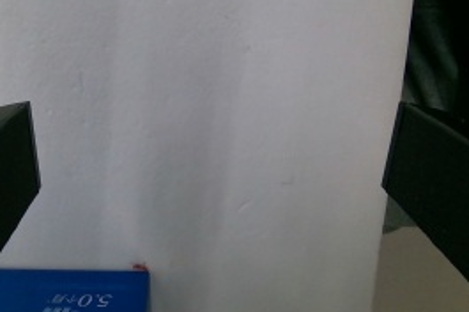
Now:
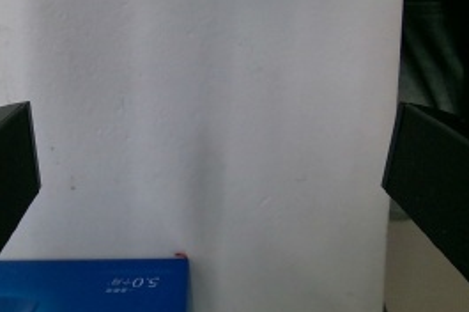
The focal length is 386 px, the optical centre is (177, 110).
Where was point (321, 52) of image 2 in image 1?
[319, 32]
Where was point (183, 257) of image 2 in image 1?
[143, 270]
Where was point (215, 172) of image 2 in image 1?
[187, 169]
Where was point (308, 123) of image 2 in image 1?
[300, 115]
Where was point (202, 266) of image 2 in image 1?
[165, 281]
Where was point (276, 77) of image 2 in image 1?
[266, 58]
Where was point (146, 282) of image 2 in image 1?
[94, 301]
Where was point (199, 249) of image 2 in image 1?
[162, 260]
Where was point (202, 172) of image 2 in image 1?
[172, 168]
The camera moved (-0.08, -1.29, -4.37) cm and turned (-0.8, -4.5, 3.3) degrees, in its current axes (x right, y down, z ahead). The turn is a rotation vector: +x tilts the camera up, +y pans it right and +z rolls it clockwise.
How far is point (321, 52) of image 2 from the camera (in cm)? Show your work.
In image 1: (319, 32)
Lens distortion: small
With the camera's turn undone = (319, 32) rotated by (0.8, 4.5, -3.3) degrees = (350, 14)
Shift in y = 14 - 52 = -38 px
Pixels from centre = 14 - 110 = -96 px
Depth = (focal length × move down - pixels from centre × move ahead) / shift = (386 × (-1.29) - (-96) × (-4.37)) / (-38) = (-497.94 - 419.52) / (-38) = -917.46 / (-38) = 24.1 cm
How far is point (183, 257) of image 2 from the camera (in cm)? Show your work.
In image 1: (143, 270)
Lens distortion: small
With the camera's turn undone = (143, 270) rotated by (0.8, 4.5, -3.3) degrees = (183, 264)
Shift in y = 264 - 257 = 7 px, too small to triangulate
Estimated depth ≈ 28.2 cm
